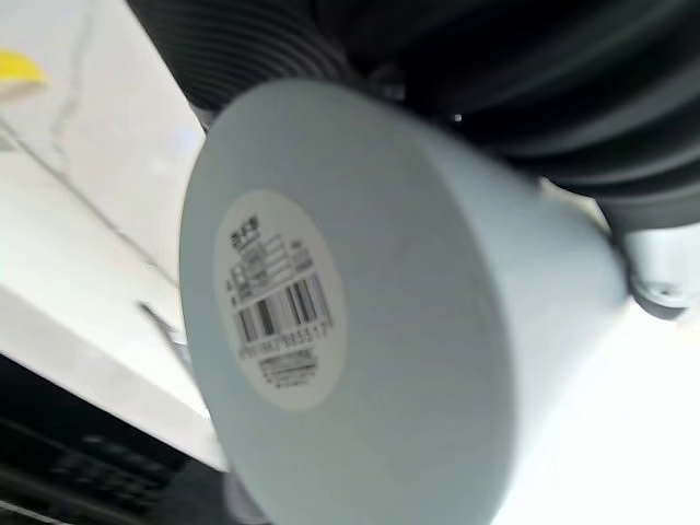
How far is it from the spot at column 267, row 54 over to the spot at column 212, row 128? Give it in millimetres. 19 mm.
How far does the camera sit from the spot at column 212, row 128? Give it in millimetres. 71 mm.
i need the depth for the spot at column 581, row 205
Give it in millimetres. 78 mm.
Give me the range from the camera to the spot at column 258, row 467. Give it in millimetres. 77 mm.
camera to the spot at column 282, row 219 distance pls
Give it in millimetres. 63 mm.
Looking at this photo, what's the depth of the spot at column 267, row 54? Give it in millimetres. 64 mm.
